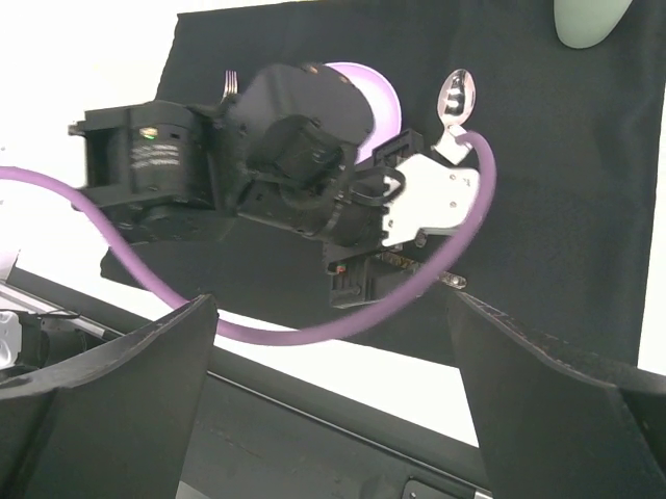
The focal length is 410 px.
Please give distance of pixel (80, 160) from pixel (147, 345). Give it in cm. ~17.2 cm
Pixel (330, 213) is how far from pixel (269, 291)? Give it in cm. ~24.2 cm
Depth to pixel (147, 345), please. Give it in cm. ~9.6 cm
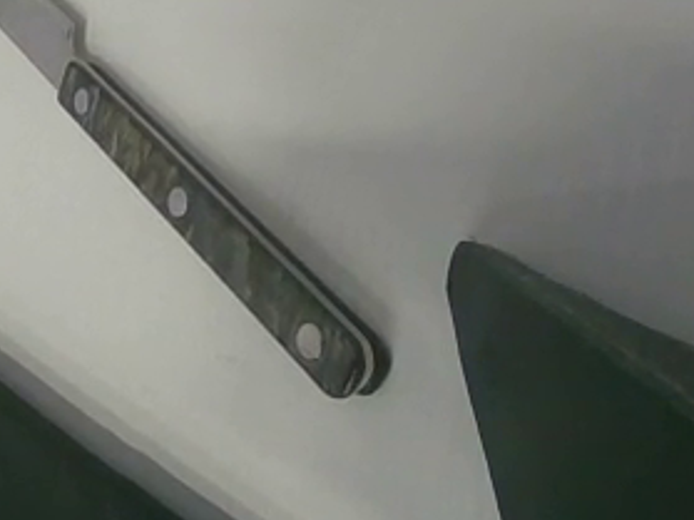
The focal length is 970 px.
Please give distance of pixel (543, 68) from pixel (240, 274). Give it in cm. ~7.2 cm
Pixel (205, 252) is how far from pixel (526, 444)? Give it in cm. ~8.9 cm
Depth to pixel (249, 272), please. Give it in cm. ~18.7 cm
